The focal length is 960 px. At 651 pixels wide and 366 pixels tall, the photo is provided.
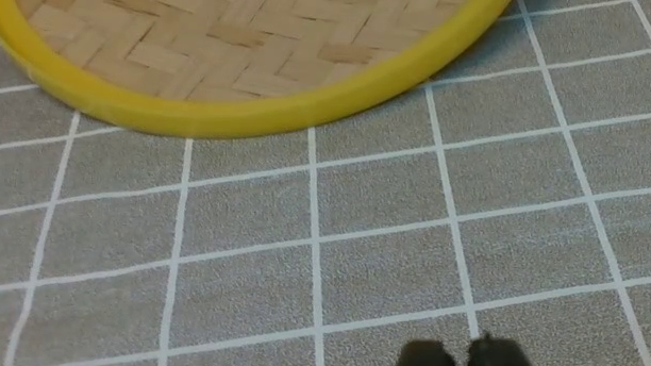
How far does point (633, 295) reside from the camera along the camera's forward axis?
0.292m

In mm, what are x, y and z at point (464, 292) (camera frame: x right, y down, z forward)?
(44, 35, 305)

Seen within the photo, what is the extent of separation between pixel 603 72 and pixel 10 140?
0.792 ft

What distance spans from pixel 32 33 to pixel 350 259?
193 millimetres

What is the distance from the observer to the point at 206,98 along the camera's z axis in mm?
397

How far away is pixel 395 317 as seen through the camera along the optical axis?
30.3cm

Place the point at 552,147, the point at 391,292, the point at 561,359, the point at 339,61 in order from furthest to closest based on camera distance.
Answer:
the point at 339,61 > the point at 552,147 > the point at 391,292 > the point at 561,359

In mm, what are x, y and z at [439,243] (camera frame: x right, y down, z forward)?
(39, 20, 323)

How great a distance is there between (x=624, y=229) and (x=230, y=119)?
0.157 m

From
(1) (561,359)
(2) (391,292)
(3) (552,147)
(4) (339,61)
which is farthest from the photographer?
(4) (339,61)

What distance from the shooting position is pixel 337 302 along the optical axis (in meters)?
0.312

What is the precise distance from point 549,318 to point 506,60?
0.455ft

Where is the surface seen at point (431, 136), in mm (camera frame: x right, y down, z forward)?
(40, -18, 365)

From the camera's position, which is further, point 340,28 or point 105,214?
point 340,28

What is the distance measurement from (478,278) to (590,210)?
4.9 cm

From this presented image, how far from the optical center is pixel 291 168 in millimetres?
365

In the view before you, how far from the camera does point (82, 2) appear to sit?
44.4cm

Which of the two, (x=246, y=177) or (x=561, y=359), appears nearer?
(x=561, y=359)

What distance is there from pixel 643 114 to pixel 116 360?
206 millimetres

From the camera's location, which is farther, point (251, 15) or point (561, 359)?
point (251, 15)

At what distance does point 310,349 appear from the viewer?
0.983 ft

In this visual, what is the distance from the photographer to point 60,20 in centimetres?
43.7

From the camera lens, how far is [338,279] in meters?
0.319
